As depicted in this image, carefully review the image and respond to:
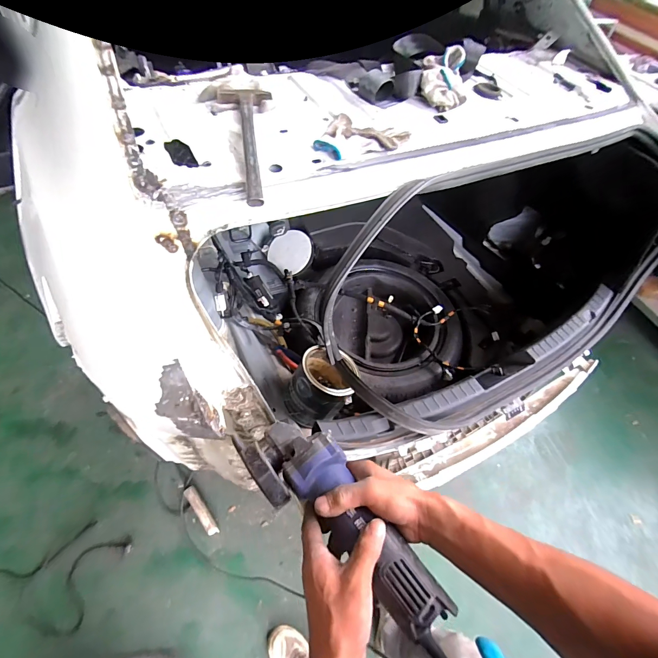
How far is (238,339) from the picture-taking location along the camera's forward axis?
1044 millimetres

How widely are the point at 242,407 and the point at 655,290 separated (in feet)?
8.376

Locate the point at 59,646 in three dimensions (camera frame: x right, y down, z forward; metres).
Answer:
(-0.790, 0.930, 1.014)

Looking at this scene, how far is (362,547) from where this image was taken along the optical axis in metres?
0.337

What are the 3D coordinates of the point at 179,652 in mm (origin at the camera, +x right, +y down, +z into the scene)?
(-431, 935, 1000)

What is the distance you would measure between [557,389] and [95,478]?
62.21 inches

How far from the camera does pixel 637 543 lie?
127.0cm

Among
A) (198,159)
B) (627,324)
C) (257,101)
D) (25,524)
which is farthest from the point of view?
(627,324)

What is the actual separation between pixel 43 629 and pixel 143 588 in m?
0.284

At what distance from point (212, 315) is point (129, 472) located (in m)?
0.739

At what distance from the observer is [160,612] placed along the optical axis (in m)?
1.059

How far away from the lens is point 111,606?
106.8 centimetres

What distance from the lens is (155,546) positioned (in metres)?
1.163

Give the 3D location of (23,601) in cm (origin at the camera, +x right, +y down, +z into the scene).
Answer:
(-93.6, 83.5, 105.9)

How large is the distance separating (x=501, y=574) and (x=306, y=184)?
21.16 inches

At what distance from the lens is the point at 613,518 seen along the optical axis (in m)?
1.317

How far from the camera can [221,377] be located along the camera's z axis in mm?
465

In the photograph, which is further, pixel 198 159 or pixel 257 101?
pixel 257 101

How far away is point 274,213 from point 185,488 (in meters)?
1.126

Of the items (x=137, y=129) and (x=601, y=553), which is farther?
(x=601, y=553)

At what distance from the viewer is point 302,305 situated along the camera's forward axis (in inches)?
45.38

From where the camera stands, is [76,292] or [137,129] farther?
[137,129]

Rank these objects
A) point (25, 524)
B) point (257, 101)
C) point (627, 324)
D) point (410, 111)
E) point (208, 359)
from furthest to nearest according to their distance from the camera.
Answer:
point (627, 324) → point (25, 524) → point (410, 111) → point (257, 101) → point (208, 359)
